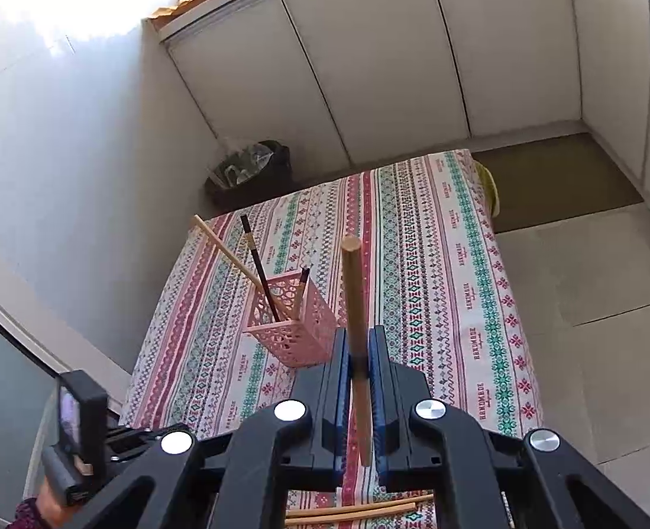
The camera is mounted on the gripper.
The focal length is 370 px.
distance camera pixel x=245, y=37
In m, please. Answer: 0.885 meters.
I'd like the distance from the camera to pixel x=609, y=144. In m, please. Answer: 0.767 meters.
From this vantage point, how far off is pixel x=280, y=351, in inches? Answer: 16.9 inches.
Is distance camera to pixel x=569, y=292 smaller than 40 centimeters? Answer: No.
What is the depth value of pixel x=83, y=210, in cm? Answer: 64.0 centimeters.
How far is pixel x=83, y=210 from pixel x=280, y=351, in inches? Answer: 21.5 inches.
